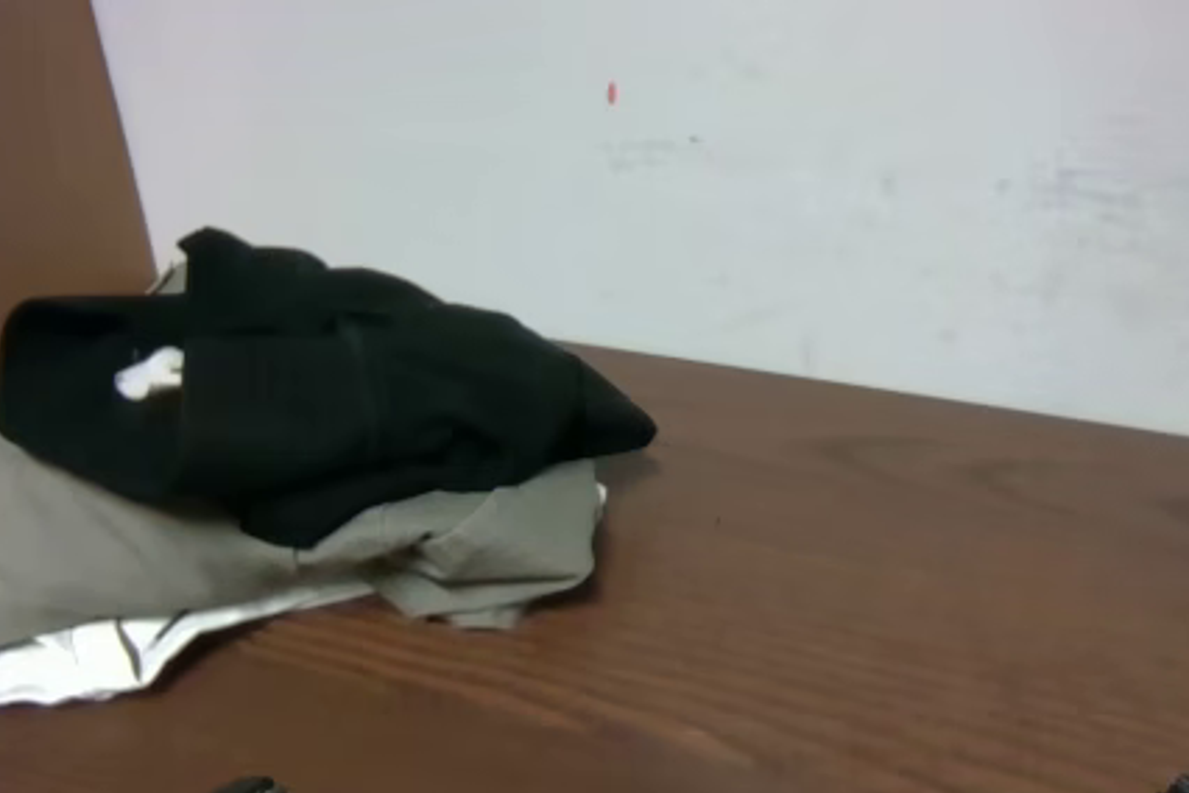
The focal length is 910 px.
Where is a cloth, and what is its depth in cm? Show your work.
Pixel: (369, 395)
Endpoints: (10, 317), (539, 468)
Apparent size = sqrt((539 - 10)^2 + (468 - 317)^2) = 550 px
Actual size ≈ 21.7 cm
Depth = focal length * actual size / apparent size = 910 * 21.7 / 550 = 35.9 cm
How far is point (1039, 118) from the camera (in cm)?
52.2
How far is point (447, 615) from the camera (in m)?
0.371
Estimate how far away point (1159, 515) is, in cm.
50.3
